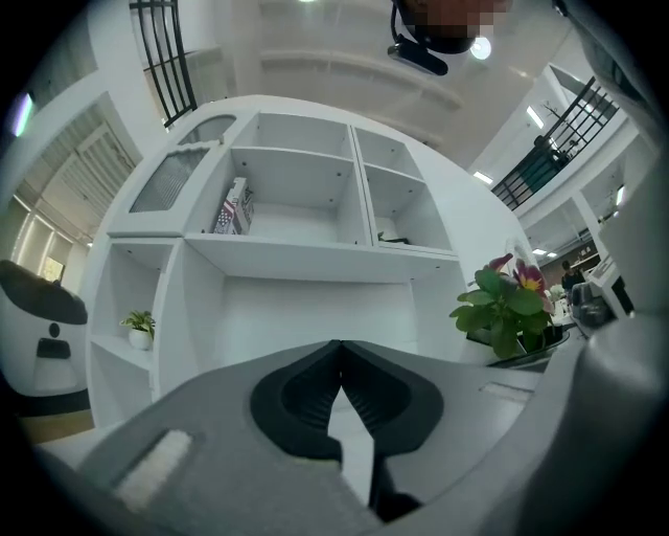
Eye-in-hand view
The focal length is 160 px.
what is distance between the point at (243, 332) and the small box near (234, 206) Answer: Best guess: 37.7 centimeters.
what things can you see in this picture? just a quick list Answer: white shelving unit, two potted plants, a patterned box, black railings, gripper jaws
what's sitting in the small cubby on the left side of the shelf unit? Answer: a small green plant in a white pot
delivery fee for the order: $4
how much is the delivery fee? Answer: the delivery fee is $4.
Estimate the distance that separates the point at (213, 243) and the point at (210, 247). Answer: Roughly 2.6 centimeters.
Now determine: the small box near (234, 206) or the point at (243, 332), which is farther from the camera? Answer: The point at (243, 332), it's more distant.
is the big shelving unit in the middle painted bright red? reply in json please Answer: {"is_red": false, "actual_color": "white"}
